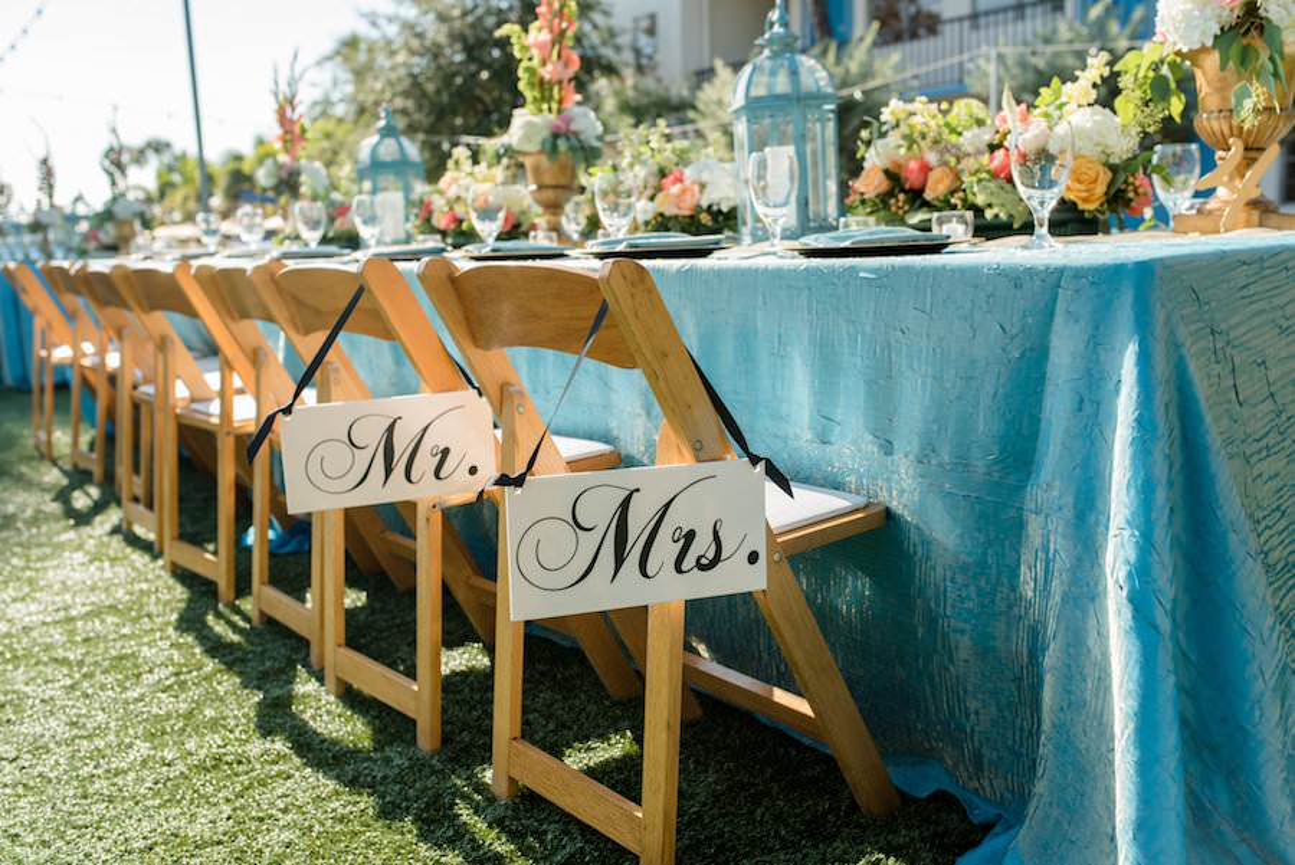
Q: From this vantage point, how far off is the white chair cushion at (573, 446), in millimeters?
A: 2870 millimeters
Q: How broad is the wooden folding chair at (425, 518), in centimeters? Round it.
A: 46 centimeters
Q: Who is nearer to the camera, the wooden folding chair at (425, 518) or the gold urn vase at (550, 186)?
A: the wooden folding chair
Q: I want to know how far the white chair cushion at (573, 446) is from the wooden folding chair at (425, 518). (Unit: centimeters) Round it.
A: 31 centimeters
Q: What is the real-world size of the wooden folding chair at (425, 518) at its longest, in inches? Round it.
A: 30 inches
